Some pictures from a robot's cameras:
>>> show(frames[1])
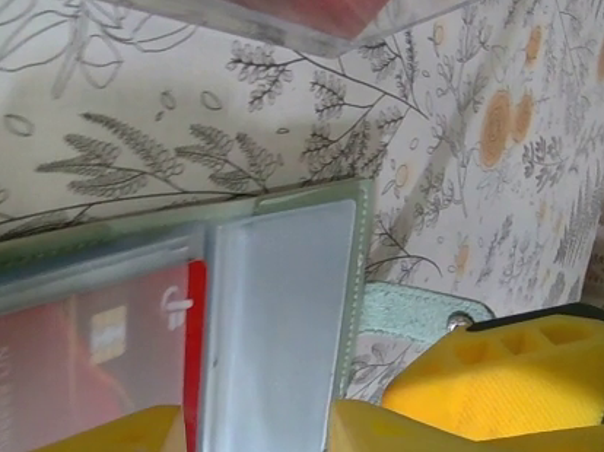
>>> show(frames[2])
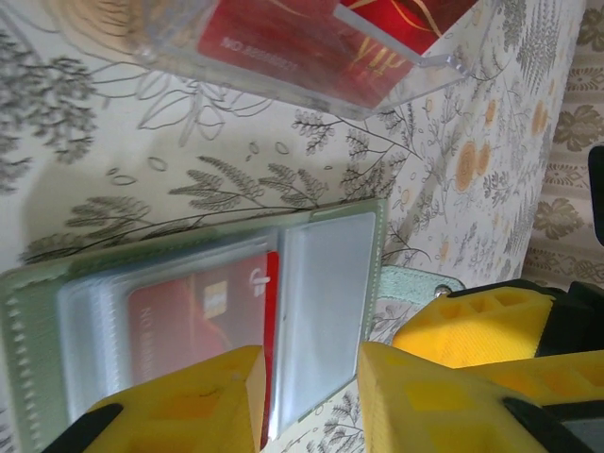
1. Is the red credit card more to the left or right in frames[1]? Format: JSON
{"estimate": "left"}
